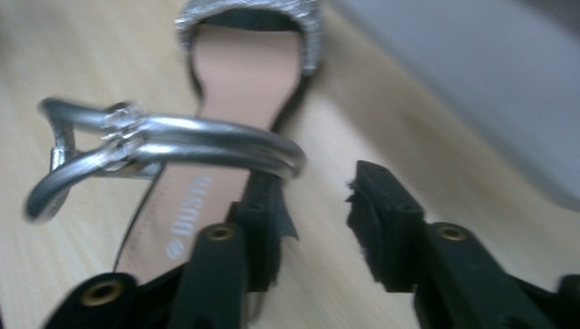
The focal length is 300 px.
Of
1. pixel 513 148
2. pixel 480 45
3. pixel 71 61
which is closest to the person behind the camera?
pixel 513 148

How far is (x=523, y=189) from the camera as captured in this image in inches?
6.18

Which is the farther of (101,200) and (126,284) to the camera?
(101,200)

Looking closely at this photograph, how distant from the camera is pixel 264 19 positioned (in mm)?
211

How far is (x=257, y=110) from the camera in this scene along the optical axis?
0.192 metres

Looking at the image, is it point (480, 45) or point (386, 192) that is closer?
point (386, 192)

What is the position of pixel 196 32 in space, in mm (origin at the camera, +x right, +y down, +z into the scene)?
(-69, -97, 218)

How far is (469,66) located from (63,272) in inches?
10.73

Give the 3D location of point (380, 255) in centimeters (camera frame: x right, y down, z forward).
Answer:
(2.4, 2.4, 7.9)

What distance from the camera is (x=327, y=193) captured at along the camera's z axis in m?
0.167

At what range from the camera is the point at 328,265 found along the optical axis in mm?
153

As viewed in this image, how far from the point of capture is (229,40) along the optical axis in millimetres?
215

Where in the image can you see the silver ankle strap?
[170,145]

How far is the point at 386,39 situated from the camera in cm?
20.4

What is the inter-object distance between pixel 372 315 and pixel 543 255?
8.8 centimetres

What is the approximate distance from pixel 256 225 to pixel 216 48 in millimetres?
173

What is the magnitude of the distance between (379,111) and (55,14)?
0.285 meters

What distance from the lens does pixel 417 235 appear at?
0.248 feet
